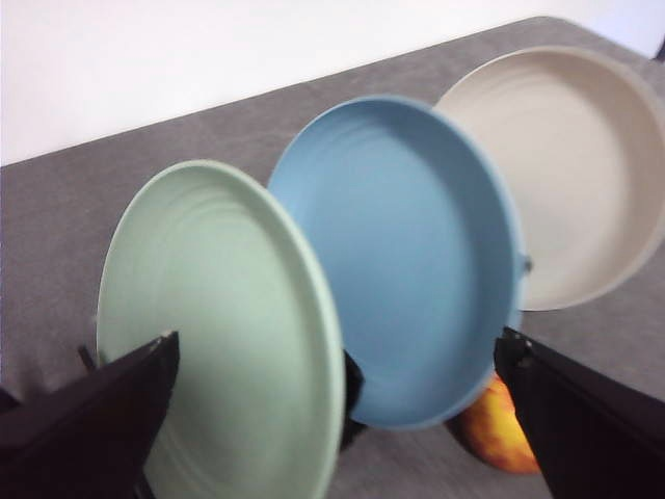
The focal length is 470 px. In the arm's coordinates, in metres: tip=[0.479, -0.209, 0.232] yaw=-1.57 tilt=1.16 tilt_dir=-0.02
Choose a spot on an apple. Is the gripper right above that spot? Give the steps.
Apple: pixel (498, 431)
Where the gripper would land: (328, 467)
Gap right in the picture ≈ 0.105 m
Gap up in the picture ≈ 0.054 m
Picture right, in the arm's axes = (cos(yaw), sin(yaw)) = (cos(-1.57), sin(-1.57)) = (0.001, -1.000)
Picture up, in the arm's axes = (-sin(yaw), cos(yaw)) = (1.000, 0.001)
Move = gap right · picture right + gap up · picture up = 0.105 · (0.001, -1.000) + 0.054 · (1.000, 0.001) = (0.054, -0.105) m
Target = tip + move = (0.479, -0.209) + (0.054, -0.105) = (0.533, -0.314) m
Distance to move = √(0.054² + (-0.105)²) = 0.118 m
Lined up (within 0.02 m)? 0.118 ≥ 0.02, so no
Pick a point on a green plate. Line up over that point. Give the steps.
Green plate: pixel (213, 332)
Where the gripper would land: (328, 467)
Gap right in the picture ≈ -0.063 m
Gap up in the picture ≈ 0.075 m
Picture right, in the arm's axes = (cos(yaw), sin(yaw)) = (cos(-1.57), sin(-1.57)) = (0.001, -1.000)
Picture up, in the arm's axes = (-sin(yaw), cos(yaw)) = (1.000, 0.001)
Move = gap right · picture right + gap up · picture up = -0.063 · (0.001, -1.000) + 0.075 · (1.000, 0.001) = (0.075, 0.063) m
Target = tip + move = (0.479, -0.209) + (0.075, 0.063) = (0.554, -0.146) m
Distance to move = √(0.075² + 0.063²) = 0.098 m
Lined up before the move (within 0.02 m)? 0.098 ≥ 0.02, so no
